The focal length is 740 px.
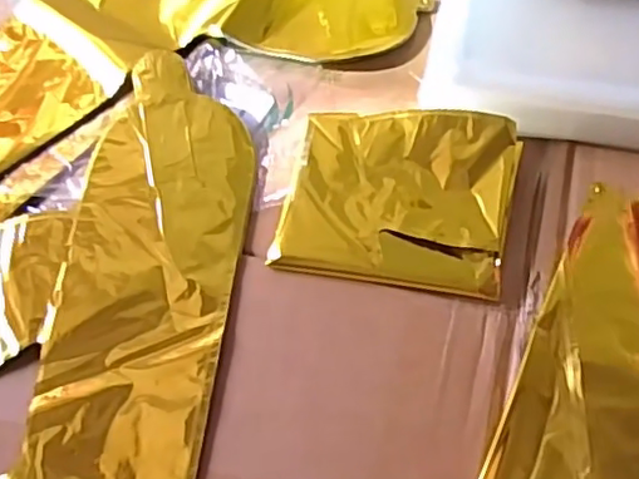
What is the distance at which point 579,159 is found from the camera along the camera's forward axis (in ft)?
1.584

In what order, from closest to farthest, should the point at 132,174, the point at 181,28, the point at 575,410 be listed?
the point at 575,410 < the point at 132,174 < the point at 181,28

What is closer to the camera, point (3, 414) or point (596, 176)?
point (3, 414)

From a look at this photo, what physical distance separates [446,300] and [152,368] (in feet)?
0.575

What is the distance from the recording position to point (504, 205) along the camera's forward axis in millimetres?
452

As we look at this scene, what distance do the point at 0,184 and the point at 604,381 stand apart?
16.25 inches

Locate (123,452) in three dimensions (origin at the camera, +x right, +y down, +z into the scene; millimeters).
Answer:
(-105, 115, 400)

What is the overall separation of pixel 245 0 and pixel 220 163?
0.509ft

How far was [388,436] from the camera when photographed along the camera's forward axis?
1.288 feet

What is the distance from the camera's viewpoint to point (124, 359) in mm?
434

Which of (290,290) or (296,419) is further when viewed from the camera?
(290,290)

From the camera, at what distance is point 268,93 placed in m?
0.541

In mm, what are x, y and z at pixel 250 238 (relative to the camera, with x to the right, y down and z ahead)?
(-44, 0, 470)

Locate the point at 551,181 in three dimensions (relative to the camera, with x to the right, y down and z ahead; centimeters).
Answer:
(15.2, -3.8, 47.8)

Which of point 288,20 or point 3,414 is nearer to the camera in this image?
point 3,414

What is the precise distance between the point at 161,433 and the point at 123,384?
39 mm

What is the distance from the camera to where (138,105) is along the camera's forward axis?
526mm

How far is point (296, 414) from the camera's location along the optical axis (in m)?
0.400

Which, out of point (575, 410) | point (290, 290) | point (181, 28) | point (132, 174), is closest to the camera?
point (575, 410)

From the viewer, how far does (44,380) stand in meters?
0.428

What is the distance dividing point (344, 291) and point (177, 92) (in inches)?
7.93

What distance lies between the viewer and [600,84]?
477mm

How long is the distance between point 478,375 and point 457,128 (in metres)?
0.164
